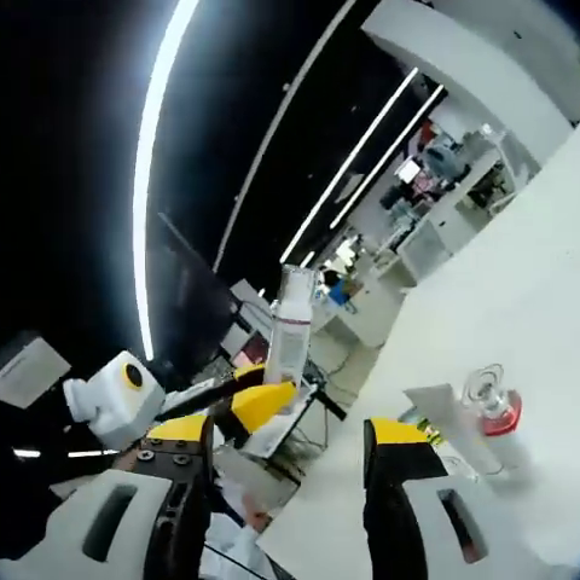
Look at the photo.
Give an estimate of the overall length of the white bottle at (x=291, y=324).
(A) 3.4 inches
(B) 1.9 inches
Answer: A
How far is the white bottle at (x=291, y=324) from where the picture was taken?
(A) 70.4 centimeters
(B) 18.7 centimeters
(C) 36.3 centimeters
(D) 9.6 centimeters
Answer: B
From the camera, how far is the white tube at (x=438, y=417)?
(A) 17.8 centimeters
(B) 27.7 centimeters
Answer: A
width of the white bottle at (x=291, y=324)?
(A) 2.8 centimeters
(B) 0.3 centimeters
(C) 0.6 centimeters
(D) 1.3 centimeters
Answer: A
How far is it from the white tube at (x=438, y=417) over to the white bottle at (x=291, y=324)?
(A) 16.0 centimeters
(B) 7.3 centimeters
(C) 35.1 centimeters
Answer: A
